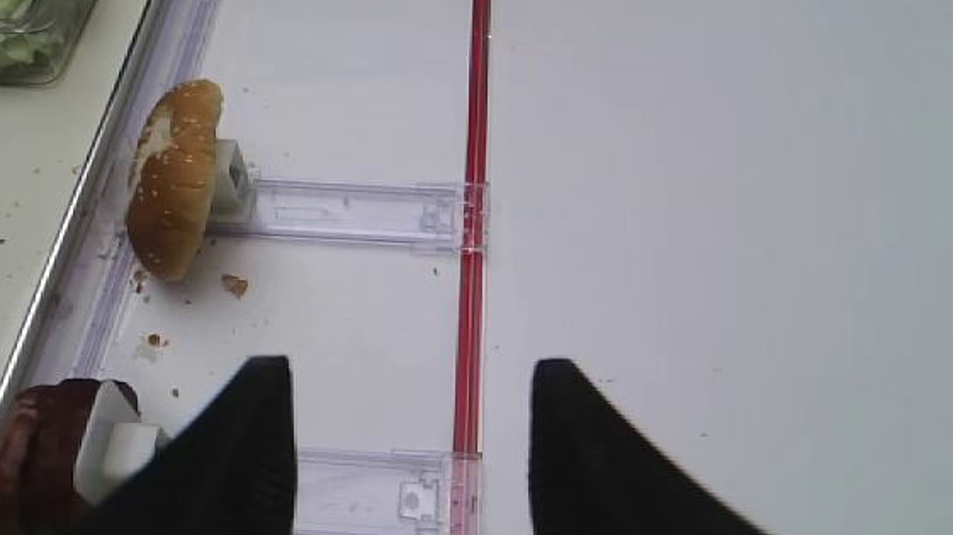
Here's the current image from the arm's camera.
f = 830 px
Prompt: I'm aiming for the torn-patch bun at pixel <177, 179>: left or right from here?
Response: Left

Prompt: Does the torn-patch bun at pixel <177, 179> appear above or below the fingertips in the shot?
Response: Above

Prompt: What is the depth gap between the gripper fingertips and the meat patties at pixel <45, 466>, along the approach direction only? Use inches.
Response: Approx. 5.1 in

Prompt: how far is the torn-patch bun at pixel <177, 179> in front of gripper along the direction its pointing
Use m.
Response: Approx. 0.214 m

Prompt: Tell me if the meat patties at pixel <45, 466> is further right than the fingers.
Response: No

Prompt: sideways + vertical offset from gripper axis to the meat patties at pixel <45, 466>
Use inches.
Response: Left: 4.8 in; down: 4.5 in

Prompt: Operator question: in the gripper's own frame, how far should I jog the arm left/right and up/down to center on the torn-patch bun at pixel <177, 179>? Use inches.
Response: Left: 3.7 in; down: 1.7 in

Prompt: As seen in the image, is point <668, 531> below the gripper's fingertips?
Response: Yes

